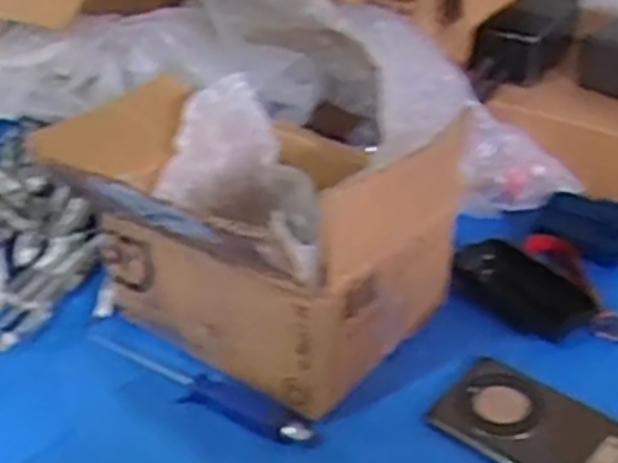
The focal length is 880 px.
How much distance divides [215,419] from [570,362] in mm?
243

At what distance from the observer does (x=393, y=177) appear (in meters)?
0.506

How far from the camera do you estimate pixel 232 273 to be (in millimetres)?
537

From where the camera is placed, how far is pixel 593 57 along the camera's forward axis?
0.759 meters

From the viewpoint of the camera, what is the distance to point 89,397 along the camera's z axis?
1.929 feet

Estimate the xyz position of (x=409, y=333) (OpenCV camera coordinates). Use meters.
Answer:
(0.071, 0.073, 0.620)

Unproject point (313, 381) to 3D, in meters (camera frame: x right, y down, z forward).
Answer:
(0.003, 0.093, 0.542)

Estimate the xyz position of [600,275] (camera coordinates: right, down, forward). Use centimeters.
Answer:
(22.8, 3.5, 67.5)

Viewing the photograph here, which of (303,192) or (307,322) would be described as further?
(303,192)

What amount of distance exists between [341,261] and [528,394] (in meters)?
0.154

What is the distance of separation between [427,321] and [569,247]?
0.140 m

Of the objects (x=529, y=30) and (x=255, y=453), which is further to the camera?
(x=529, y=30)

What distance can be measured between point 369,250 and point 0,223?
35.1 cm

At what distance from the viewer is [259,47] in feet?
2.569

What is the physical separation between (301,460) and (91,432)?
0.138 m

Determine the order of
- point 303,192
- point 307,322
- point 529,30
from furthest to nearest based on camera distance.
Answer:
point 529,30 → point 303,192 → point 307,322

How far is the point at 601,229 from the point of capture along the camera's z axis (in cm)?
68.1

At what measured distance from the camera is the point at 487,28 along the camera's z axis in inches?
29.71

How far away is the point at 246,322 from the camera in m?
0.548

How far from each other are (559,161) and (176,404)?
14.44 inches

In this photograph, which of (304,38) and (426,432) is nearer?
(426,432)

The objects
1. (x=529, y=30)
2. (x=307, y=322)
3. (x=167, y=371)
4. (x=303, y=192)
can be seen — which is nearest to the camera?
(x=307, y=322)

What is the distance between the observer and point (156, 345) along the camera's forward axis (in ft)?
2.003
